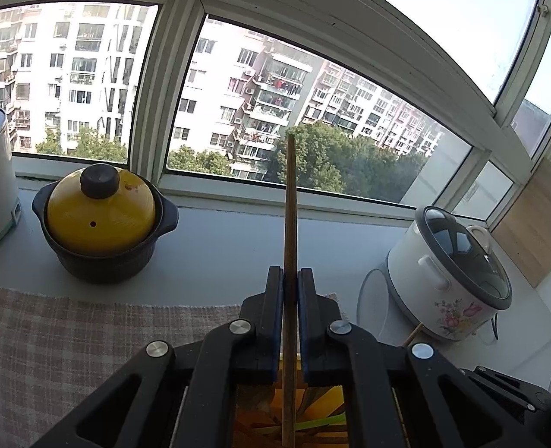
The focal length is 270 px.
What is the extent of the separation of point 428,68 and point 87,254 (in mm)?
594

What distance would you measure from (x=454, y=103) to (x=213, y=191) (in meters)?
0.555

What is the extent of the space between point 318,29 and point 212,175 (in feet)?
1.066

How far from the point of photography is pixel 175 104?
1.210 ft

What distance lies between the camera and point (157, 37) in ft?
0.874

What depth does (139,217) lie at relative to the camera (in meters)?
0.277

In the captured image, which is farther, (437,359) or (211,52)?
(211,52)

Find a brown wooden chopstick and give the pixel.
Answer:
(290,212)

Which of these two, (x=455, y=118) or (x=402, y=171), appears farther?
(x=402, y=171)

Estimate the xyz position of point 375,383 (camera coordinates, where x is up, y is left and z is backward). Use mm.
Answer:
(-42, -25, -57)

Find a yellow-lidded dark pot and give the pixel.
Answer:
(102,220)

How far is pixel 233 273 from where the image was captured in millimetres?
384

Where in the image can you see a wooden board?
[542,220]

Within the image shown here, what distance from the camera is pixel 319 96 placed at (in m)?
0.443

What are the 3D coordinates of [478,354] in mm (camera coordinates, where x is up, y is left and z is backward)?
(-300, -439, -405)

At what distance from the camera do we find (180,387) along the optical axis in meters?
0.069

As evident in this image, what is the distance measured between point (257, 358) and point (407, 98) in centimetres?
56.2

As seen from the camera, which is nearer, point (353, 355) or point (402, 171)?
point (353, 355)

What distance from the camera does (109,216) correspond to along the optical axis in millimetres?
247

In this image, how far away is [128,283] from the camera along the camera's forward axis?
0.299 meters

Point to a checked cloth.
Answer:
[28, 345]

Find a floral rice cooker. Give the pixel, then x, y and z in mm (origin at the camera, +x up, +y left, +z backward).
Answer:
(451, 272), at (-77, -263, -332)
